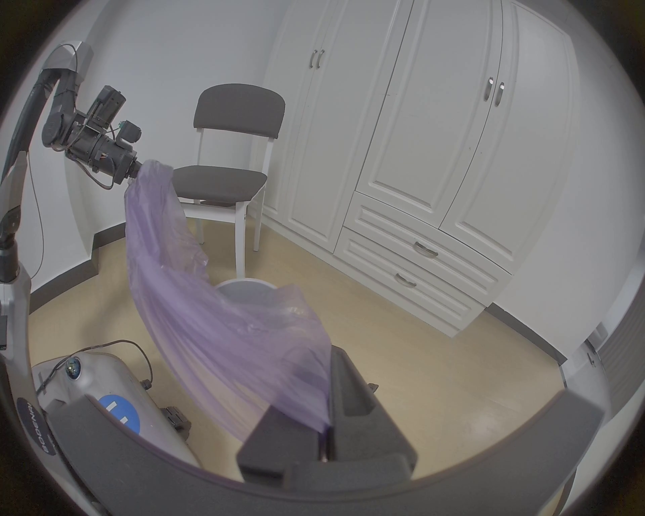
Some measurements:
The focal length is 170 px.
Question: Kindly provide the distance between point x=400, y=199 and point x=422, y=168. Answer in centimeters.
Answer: Just about 15.2 centimeters.

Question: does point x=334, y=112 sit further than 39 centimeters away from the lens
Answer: Yes

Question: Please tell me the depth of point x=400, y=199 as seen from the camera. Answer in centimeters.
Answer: I'd estimate 66.3 centimeters.

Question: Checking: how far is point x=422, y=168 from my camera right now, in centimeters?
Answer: It's roughly 57.2 centimeters from the lens.

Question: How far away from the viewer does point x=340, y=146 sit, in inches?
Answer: Depth: 27.9 inches.

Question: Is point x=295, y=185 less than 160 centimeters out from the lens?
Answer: Yes

